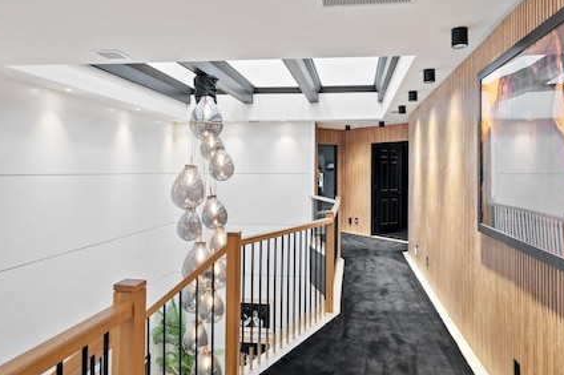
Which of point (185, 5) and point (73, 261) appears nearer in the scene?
point (185, 5)

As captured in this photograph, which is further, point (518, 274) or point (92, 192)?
point (92, 192)

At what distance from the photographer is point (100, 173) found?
16.2 feet

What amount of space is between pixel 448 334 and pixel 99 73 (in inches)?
190

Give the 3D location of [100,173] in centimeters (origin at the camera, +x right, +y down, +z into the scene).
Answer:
(-248, -21, 495)

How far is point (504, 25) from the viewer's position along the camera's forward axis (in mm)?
2122

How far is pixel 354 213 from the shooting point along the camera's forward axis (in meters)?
8.67

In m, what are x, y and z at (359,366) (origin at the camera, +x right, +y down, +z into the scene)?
(0.63, 1.41, 2.79)

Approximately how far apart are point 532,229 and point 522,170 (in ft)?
1.09

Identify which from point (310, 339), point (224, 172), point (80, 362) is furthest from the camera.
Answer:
point (224, 172)

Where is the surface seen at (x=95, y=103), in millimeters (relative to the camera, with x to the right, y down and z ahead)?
(-2488, -1147, 4773)

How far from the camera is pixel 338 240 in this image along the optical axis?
555cm

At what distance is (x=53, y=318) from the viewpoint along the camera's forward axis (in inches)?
164

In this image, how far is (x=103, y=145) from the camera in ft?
16.3

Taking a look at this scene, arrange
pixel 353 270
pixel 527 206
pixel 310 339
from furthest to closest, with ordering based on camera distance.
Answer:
pixel 353 270
pixel 310 339
pixel 527 206

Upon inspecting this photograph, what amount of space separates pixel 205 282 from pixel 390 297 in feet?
7.33

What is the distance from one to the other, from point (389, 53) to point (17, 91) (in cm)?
375

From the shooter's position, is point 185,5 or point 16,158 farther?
point 16,158

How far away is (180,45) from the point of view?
268cm

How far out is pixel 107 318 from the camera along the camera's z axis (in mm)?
1245

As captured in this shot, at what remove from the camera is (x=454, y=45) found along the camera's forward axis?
2.37m

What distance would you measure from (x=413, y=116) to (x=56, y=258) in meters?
5.57

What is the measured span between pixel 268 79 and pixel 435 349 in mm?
4288
